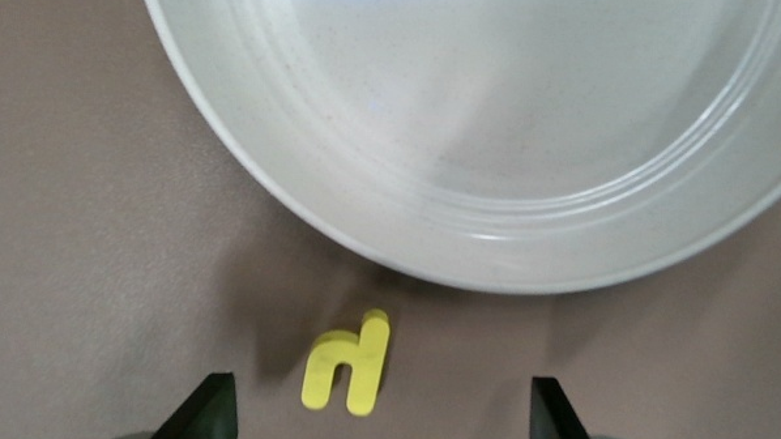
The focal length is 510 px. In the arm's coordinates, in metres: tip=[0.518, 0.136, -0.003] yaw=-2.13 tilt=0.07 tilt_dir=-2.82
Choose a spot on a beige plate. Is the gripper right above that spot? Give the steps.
Beige plate: at (523, 85)
Going straight down, the gripper lands at: (387, 381)
Error right in the image ≈ 0.042 m
Error up in the image ≈ 0.096 m
Image right, in the arm's axes = (cos(yaw), sin(yaw)) = (cos(-2.13), sin(-2.13)) = (-0.531, -0.848)
Image up, in the arm's axes = (-sin(yaw), cos(yaw)) = (0.848, -0.531)
Move = error right × image right + error up × image up = 0.042 × (-0.531, -0.848) + 0.096 × (0.848, -0.531) = (0.059, -0.087) m
Target = tip + move = (0.518, 0.136) + (0.059, -0.087) = (0.577, 0.049) m
Distance to move = √(0.059² + (-0.087)²) = 0.105 m
Lined up (within 0.02 m)? 0.105 ≥ 0.02, so no
